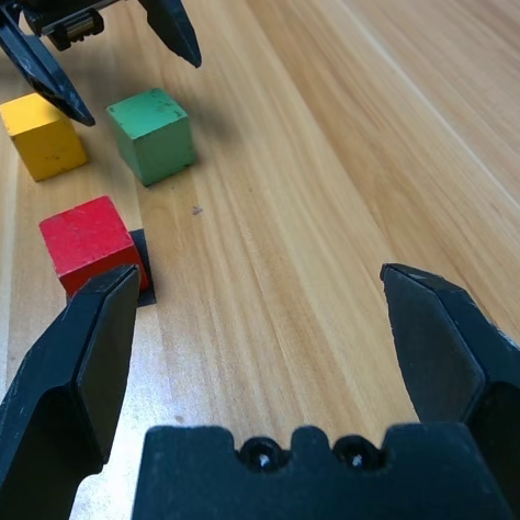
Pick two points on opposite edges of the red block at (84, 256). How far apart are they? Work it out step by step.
Physical size ≈ 3.9 cm
Endpoints: (55, 268), (132, 239)
Size in the image = √((132 − 55)² + (268 − 239)²) = 82 px
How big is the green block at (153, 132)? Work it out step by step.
Physical size ≈ 5.5 cm
Endpoints: (138, 95), (170, 175)
Size in the image = √((170 − 138)² + (175 − 95)²) = 86 px
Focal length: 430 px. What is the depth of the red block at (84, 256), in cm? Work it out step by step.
Distance from the camera = focal length × physical size / size in the image = 430 × 3.9 / 82 = 20.5 cm
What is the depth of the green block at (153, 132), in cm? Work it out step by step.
Distance from the camera = focal length × physical size / size in the image = 430 × 5.5 / 86 = 27.5 cm
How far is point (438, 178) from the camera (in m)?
0.284
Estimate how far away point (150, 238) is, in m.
0.263
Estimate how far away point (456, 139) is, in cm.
30.7
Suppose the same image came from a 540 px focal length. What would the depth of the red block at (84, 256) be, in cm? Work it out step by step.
Distance from the camera = focal length × physical size / size in the image = 540 × 3.9 / 82 = 25.7 cm
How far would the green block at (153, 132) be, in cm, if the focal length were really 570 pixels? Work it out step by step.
Distance from the camera = focal length × physical size / size in the image = 570 × 5.5 / 86 = 36.5 cm
